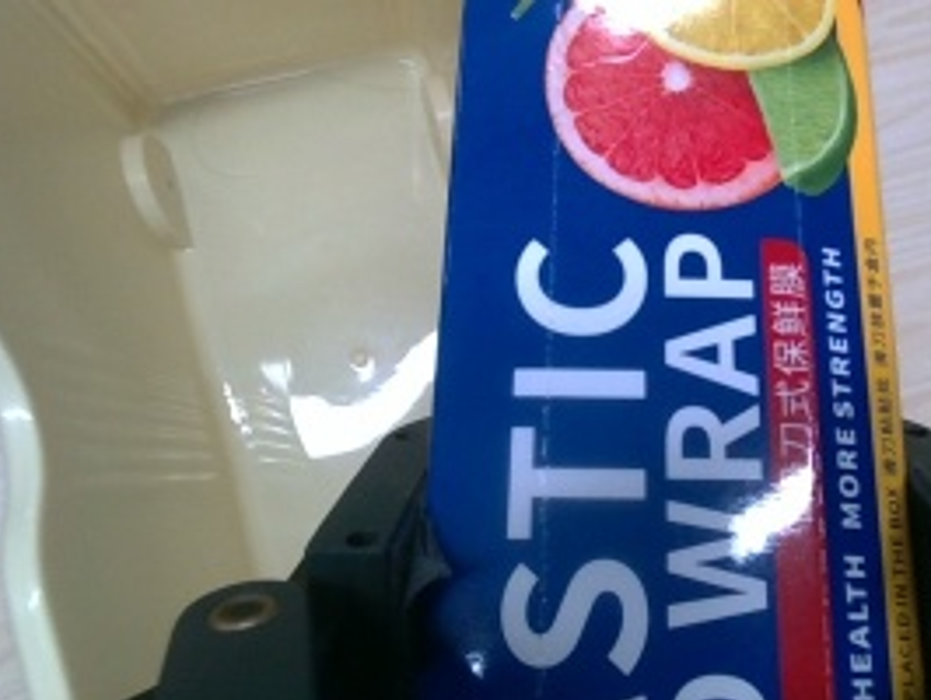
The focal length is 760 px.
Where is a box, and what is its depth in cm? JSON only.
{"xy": [670, 684], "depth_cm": 7.9}
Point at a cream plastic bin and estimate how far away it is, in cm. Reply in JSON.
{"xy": [145, 169], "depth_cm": 33.1}
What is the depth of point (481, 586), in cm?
8.2
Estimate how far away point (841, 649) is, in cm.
8.0
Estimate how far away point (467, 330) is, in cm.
9.0
